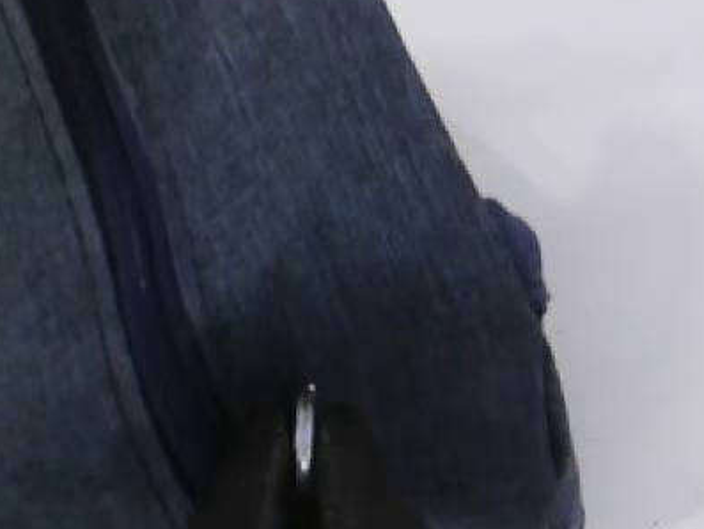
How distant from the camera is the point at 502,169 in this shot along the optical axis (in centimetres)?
35.3

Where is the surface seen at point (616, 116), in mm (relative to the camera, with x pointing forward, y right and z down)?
(361, 106, -60)

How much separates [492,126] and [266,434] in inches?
10.74

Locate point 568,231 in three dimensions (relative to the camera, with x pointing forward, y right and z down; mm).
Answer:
(342, 83, -13)

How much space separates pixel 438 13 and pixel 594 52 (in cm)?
6.8

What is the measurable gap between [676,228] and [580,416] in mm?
84

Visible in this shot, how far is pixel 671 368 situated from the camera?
32.0 centimetres

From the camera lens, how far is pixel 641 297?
33.1 cm

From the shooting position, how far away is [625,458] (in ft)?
1.013

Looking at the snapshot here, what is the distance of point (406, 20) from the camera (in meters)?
0.384

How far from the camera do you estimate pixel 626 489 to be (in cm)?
30.5

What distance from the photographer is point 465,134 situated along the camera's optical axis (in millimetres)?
360

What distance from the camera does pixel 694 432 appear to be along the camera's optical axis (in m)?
0.311

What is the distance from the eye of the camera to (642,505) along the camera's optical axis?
0.303 meters

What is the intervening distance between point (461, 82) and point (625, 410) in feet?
0.488

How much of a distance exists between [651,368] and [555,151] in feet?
0.306

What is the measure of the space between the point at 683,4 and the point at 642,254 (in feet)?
0.384

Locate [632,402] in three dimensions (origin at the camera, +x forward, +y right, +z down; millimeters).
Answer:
(316, 100, 49)
